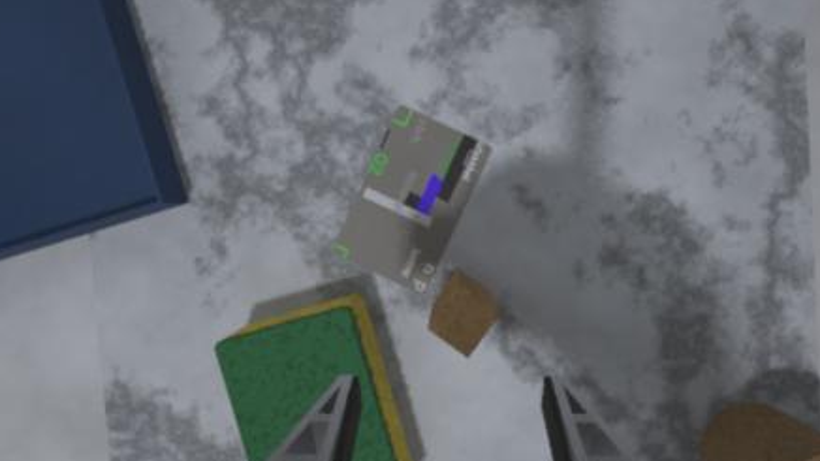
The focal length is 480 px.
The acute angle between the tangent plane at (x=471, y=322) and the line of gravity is 90 deg.
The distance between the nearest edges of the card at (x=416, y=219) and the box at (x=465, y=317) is 7 mm.
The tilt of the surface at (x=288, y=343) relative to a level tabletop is 0 deg.
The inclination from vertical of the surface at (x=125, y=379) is 90 deg.
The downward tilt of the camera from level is 84 deg.
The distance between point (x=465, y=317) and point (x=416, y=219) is 69 mm.
